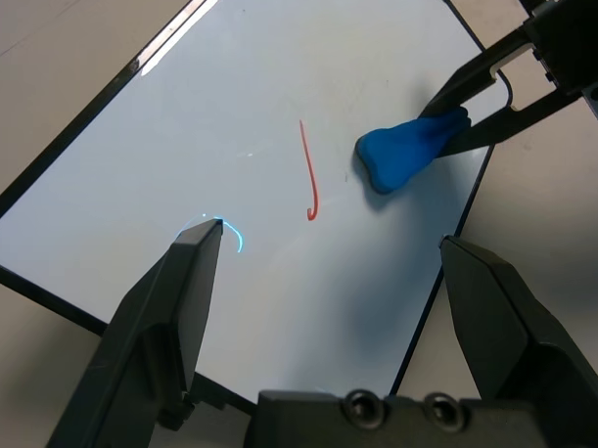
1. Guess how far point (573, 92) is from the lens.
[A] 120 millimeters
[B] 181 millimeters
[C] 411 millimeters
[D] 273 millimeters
[B] 181 millimeters
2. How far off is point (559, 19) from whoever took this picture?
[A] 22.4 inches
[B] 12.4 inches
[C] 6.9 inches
[C] 6.9 inches
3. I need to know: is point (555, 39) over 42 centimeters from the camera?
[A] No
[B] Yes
[A] No
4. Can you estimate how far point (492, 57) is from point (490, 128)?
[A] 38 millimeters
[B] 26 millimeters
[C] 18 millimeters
[A] 38 millimeters
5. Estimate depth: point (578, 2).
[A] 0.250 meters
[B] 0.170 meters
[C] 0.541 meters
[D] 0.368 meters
[B] 0.170 meters
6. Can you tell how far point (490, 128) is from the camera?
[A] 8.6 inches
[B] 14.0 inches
[A] 8.6 inches
